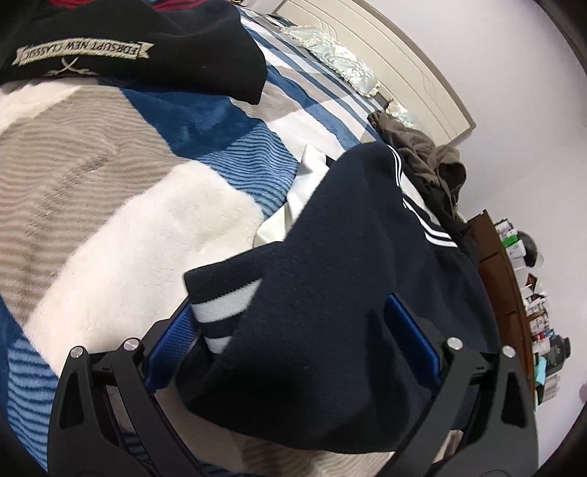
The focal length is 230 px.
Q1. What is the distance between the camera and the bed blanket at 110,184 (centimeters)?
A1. about 10.8 cm

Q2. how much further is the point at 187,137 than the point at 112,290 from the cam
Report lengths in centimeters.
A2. about 9.1 cm

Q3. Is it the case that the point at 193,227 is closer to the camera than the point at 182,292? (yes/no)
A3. no

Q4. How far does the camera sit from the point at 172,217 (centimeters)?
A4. about 12.2 cm

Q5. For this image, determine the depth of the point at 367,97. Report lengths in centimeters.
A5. about 112.2 cm

